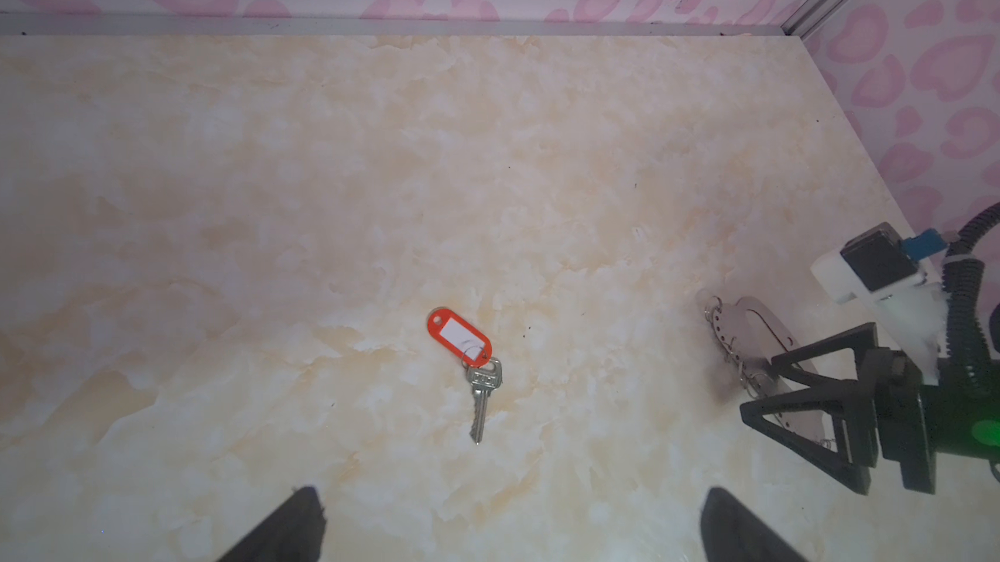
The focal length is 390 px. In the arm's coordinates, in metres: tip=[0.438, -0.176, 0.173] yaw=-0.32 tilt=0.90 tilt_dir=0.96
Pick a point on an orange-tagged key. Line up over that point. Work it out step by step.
Orange-tagged key: at (447, 325)
Going straight down, the gripper lands at: (410, 478)
Offset right in the picture ≈ 0.016 m
Offset up in the picture ≈ 0.089 m
Picture right, in the arm's axes = (cos(yaw), sin(yaw)) = (cos(-0.32), sin(-0.32)) = (0.949, -0.315)
Picture up, in the arm's axes = (-sin(yaw), cos(yaw)) = (0.315, 0.949)
Move = offset right * picture right + offset up * picture up = 0.016 * (0.949, -0.315) + 0.089 * (0.315, 0.949) = (0.043, 0.079) m
Target = tip + move = (0.438, -0.176) + (0.043, 0.079) = (0.481, -0.097) m
Length of the move = sqrt(0.043^2 + 0.079^2) = 0.090 m
Lined up already (within 0.02 m)? 0.090 >= 0.02, so no
